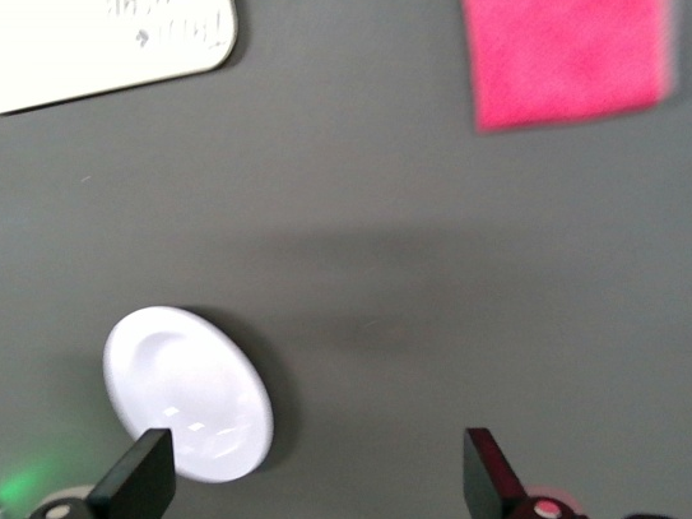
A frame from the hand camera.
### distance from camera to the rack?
I don't see the rack anywhere in the frame.

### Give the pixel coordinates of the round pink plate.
I can't answer that: there isn't a round pink plate in the photo.

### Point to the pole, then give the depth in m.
I can't see the pole here.

### How much larger is the depth of the point at (653, 486) than that of the point at (613, 186)?
The additional distance from the camera to the point at (653, 486), beyond the point at (613, 186), is 0.053 meters.

### what is distance of the plate to the camera
The distance between the lens and the plate is 0.572 meters.

